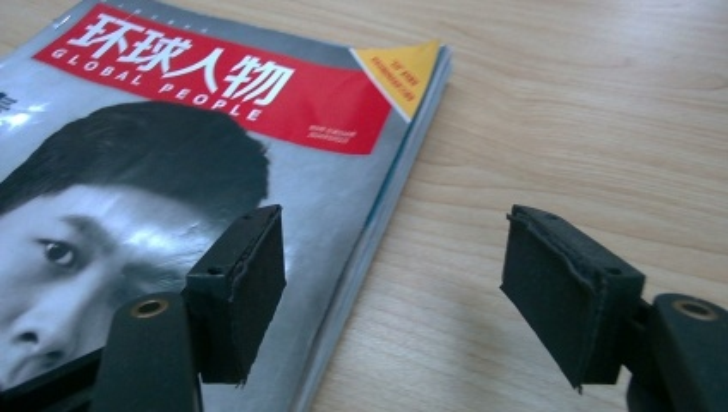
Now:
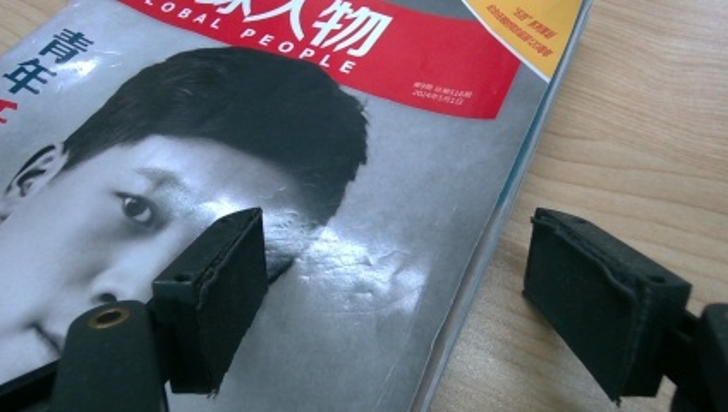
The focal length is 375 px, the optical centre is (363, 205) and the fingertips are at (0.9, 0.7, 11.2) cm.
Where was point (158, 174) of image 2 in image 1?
[80, 220]
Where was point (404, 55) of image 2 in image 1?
[302, 103]
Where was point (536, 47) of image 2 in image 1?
[404, 93]
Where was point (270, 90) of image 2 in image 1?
[186, 138]
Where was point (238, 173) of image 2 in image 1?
[155, 214]
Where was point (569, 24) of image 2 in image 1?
[427, 75]
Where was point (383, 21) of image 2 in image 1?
[286, 74]
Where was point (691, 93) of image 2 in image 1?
[533, 124]
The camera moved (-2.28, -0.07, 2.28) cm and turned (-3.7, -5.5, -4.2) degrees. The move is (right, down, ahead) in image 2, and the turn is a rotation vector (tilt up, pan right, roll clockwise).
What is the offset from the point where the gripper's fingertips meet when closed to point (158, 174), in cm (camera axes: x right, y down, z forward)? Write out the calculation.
Same point in image 1: (80, 220)
Lens distortion: small
Without the rotation = (80, 220) rotated by (3.7, 5.5, 4.2) degrees = (133, 177)
Shift in x = 133 - 158 = -25 px
Pixels from centre = 133 - 363 = -230 px
Depth = (focal length × move right - pixels from centre × move ahead) / shift = (375 × (-2.28) - (-230) × 2.28) / (-25) = (-855 - (-524.4)) / (-25) = -330.6 / (-25) = 13.2 cm
Right of the camera = (x - centre x) × depth / focal length = (158 - 363) × 13.2 / 375 = -7.2 cm
Down from the camera = (y - centre y) × depth / focal length = (174 - 205) × 13.2 / 375 = -1.1 cm
Offset = (right, down, depth) - fingertips = (-7.2, -1.1, 13.2) - (0.9, 0.7, 11.2) = (-8.1, -1.8, 2.0) cm
Is that point where the fingertips would close? no
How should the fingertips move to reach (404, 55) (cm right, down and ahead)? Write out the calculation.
Same point in image 1: (302, 103)
Lens distortion: small
Without the rotation = (302, 103) rotated by (3.7, 5.5, 4.2) degrees = (346, 75)
Shift in x = 346 - 404 = -58 px
Pixels from centre = 346 - 363 = -17 px
Depth = (focal length × move right - pixels from centre × move ahead) / shift = (375 × (-2.28) - (-17) × 2.28) / (-58) = (-855 - (-38.76)) / (-58) = -816.24 / (-58) = 14.1 cm
Right of the camera = (x - centre x) × depth / focal length = (404 - 363) × 14.1 / 375 = 1.5 cm
Down from the camera = (y - centre y) × depth / focal length = (55 - 205) × 14.1 / 375 = -5.6 cm
Offset = (right, down, depth) - fingertips = (1.5, -5.6, 14.1) - (0.9, 0.7, 11.2) = (0.6, -6.3, 2.9) cm
Is that point where the fingertips would close? no
